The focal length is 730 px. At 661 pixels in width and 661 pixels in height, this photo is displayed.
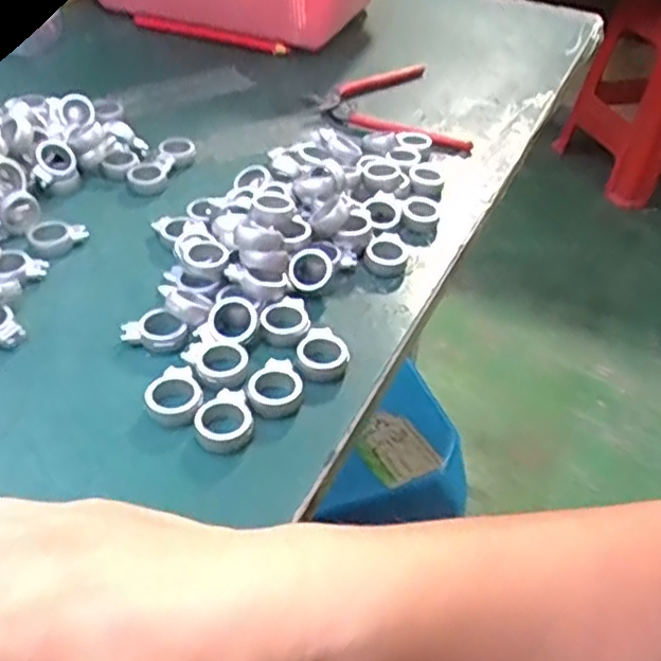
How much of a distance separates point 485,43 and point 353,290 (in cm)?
42.6

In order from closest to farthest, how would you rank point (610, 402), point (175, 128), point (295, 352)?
1. point (295, 352)
2. point (175, 128)
3. point (610, 402)

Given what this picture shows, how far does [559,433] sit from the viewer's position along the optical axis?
130.0 cm

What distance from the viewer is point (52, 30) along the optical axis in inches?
26.46

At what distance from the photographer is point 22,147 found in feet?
1.527

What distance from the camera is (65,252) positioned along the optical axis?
43.0 centimetres

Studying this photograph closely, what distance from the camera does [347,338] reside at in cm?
38.0

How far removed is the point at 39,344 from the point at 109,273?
0.068 m

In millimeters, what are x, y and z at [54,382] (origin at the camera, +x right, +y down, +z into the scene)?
(-133, 25, 351)

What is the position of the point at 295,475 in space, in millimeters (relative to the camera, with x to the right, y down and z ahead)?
(-16, 65, 327)

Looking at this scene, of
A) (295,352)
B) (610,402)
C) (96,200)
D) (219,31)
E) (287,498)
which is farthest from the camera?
(610,402)

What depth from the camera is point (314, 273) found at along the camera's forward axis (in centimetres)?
42.2

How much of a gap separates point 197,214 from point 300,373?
0.145m

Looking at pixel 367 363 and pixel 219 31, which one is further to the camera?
pixel 219 31

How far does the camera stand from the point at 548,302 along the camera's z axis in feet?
5.261

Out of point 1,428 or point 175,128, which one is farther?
point 175,128

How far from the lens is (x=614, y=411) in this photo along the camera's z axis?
1.344m

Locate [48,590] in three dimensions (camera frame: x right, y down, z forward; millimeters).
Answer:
(-77, 71, 196)

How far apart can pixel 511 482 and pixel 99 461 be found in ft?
3.343

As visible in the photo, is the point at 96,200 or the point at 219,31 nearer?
the point at 96,200

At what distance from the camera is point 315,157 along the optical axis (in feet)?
1.583

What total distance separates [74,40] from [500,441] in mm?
945

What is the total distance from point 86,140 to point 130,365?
198mm
